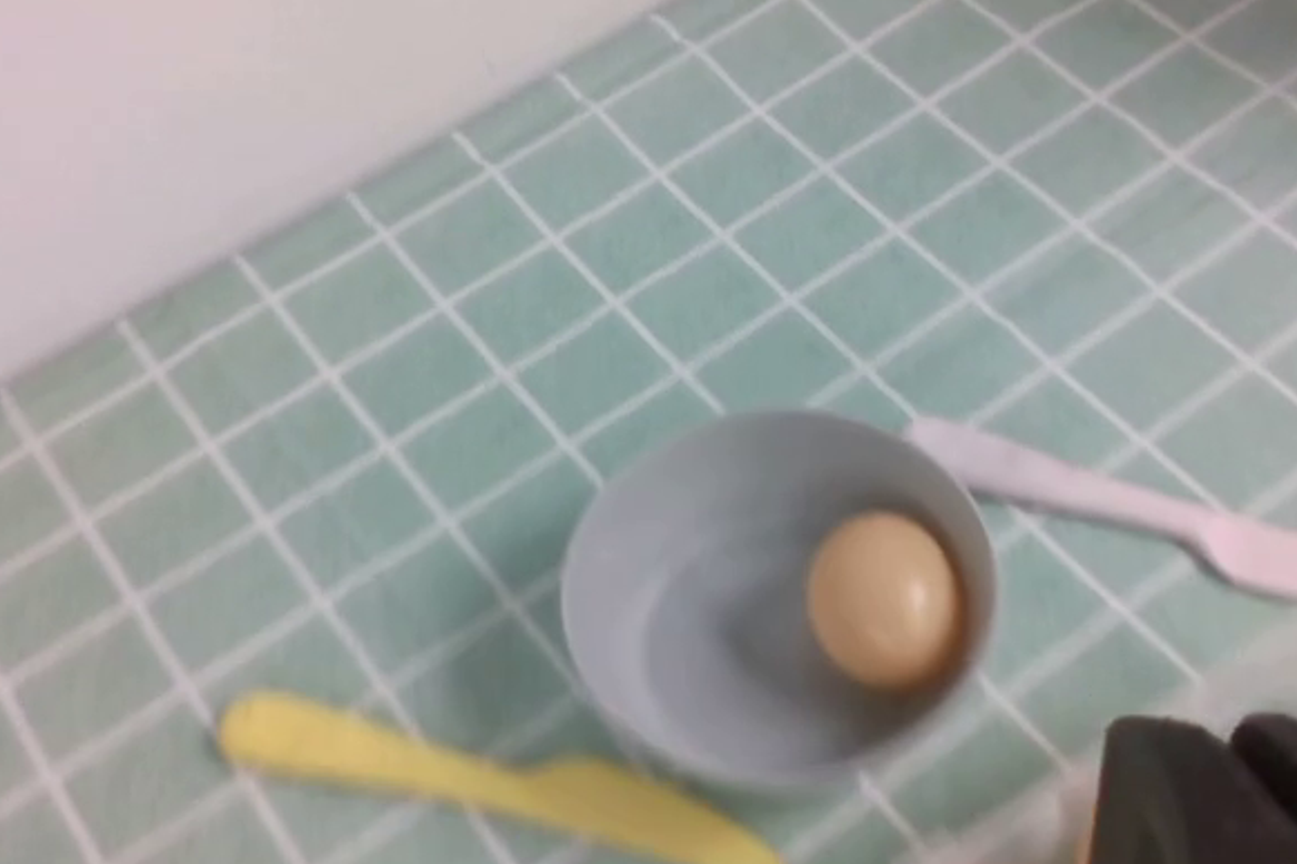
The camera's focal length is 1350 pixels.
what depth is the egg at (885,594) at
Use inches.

about 15.4 in

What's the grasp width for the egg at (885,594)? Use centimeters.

about 4.5 cm

